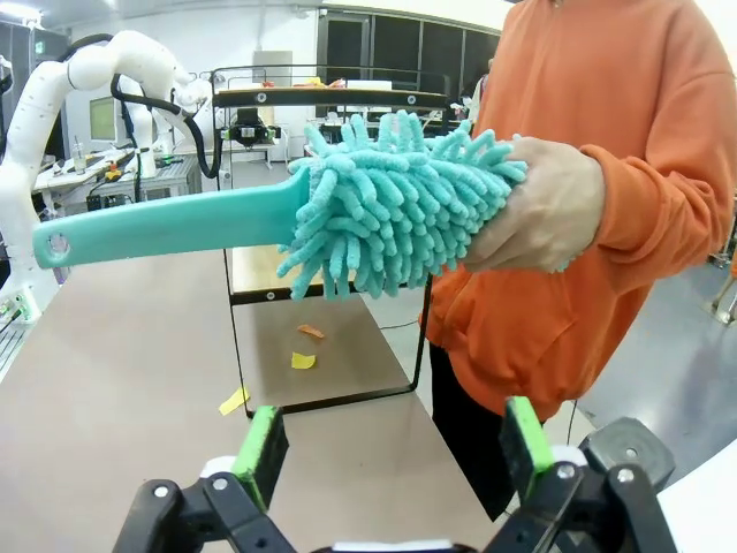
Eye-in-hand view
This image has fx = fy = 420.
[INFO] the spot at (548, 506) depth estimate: 0.08 m
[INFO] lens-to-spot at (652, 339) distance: 1.95 m
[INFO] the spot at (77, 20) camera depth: 4.15 m
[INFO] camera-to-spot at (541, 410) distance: 0.50 m
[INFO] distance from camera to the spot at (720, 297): 2.28 m
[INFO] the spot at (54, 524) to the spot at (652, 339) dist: 2.57 m
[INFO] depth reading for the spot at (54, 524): 0.30 m
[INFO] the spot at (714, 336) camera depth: 1.92 m
